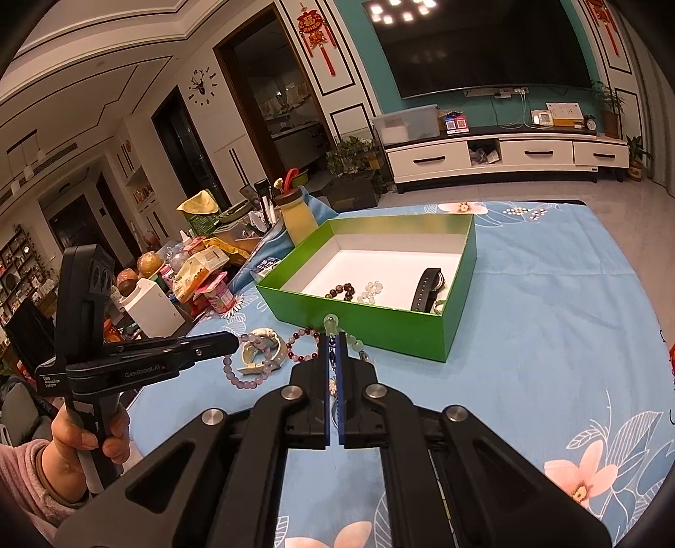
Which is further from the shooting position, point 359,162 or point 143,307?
point 359,162

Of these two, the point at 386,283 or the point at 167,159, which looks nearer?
the point at 386,283

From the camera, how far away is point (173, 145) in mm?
3078

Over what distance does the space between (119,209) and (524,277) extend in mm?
5515

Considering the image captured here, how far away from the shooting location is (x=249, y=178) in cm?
278.8

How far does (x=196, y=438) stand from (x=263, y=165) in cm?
292.8

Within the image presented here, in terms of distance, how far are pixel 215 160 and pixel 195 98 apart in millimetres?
897

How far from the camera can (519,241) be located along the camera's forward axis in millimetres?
349

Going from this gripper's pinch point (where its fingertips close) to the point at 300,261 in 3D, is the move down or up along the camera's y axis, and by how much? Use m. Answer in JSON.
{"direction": "up", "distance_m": 0.059}

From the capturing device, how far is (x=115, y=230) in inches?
139.28

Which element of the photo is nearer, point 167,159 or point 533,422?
point 533,422

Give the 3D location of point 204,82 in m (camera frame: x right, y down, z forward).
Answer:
(-1.480, -2.211, 2.095)

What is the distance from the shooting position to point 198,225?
27.34 inches

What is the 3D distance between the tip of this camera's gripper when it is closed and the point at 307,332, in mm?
240

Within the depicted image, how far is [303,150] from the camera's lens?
3365mm

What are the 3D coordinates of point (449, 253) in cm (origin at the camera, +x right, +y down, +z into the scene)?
(18.6, -3.4, 38.9)

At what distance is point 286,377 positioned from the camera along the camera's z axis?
1.011ft

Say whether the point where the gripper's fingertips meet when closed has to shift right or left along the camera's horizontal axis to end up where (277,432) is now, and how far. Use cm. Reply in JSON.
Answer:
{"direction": "left", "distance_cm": 1.7}

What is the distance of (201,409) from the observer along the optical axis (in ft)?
0.974

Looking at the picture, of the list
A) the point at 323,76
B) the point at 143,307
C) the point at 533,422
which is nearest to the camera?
the point at 533,422

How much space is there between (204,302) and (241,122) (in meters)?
2.558

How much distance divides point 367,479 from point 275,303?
26.9cm

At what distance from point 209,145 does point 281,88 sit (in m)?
1.763

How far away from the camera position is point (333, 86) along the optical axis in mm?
1772

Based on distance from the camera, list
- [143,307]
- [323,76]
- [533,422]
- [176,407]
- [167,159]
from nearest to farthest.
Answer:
[533,422]
[176,407]
[143,307]
[323,76]
[167,159]

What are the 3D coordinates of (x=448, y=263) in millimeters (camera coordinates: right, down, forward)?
(176, -17, 372)

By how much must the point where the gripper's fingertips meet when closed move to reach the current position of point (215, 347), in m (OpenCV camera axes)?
(-0.098, 0.023, 0.062)
